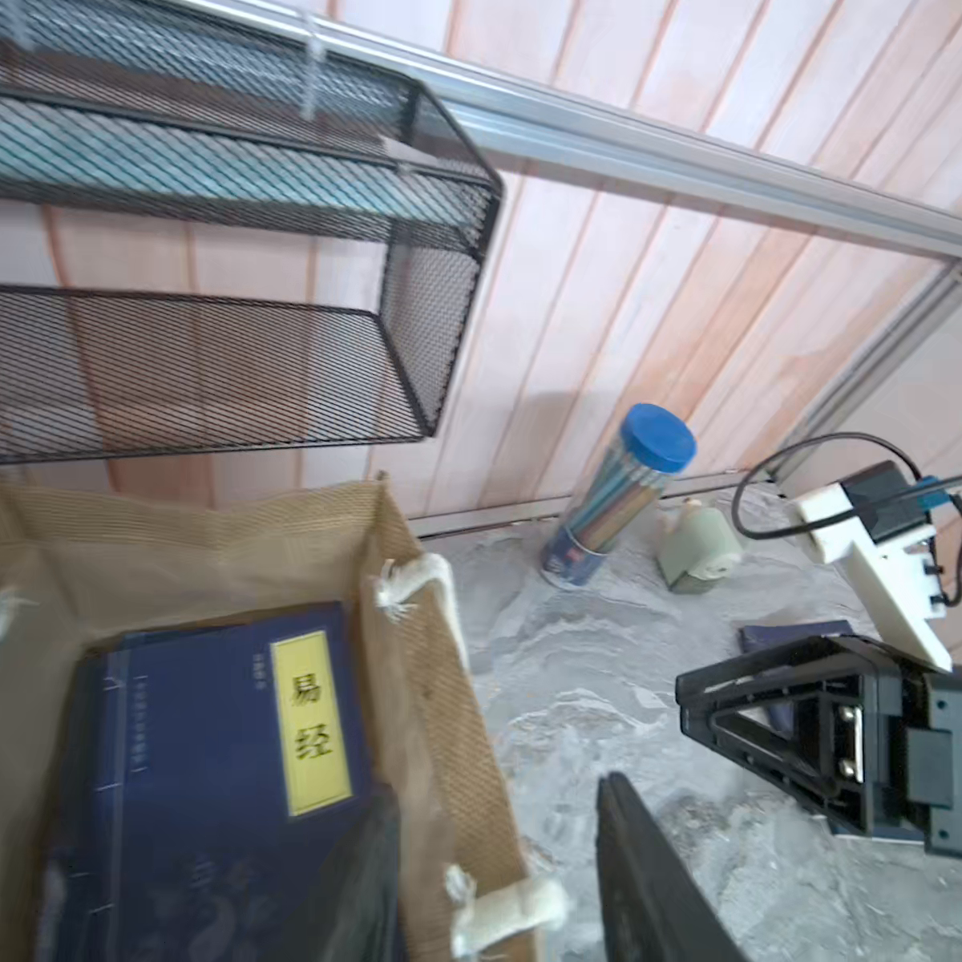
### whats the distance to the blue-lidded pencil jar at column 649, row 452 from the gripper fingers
0.376 m

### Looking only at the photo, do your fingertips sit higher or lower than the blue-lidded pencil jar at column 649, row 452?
lower

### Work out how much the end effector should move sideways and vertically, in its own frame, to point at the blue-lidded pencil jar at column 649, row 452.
right 0.123 m, then down 0.084 m

